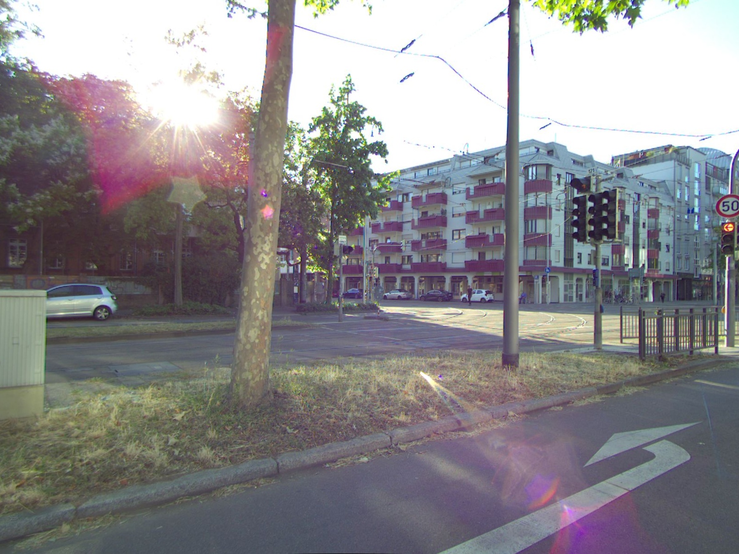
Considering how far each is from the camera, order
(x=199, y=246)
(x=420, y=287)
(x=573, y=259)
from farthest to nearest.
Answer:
(x=420, y=287), (x=573, y=259), (x=199, y=246)

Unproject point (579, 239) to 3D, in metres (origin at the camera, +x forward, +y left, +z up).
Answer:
(11.13, -5.00, 0.86)

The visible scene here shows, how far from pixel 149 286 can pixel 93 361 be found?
60.8 feet

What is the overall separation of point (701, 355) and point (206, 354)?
9995 mm

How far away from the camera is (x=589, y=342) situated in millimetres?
11320

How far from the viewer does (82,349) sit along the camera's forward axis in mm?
9970

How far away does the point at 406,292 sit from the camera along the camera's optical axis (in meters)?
60.0

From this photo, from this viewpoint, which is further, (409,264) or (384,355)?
(409,264)

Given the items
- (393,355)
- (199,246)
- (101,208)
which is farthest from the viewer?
(199,246)

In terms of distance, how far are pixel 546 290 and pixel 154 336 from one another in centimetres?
4853

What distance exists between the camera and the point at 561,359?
26.0 ft

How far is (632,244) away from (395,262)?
3295 cm

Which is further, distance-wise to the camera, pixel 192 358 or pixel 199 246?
pixel 199 246

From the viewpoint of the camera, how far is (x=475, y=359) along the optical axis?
789cm

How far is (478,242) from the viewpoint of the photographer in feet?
177

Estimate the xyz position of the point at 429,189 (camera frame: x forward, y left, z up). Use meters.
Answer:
(60.07, -7.77, 11.00)

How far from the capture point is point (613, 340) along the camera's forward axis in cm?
1230

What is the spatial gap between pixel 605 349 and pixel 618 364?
2.54 meters

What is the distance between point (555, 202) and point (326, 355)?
163 ft

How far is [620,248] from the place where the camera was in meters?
60.7

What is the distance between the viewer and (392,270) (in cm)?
6424

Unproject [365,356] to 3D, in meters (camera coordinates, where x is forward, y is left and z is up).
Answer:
(8.75, 0.09, -1.47)

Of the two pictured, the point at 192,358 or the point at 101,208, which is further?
the point at 101,208
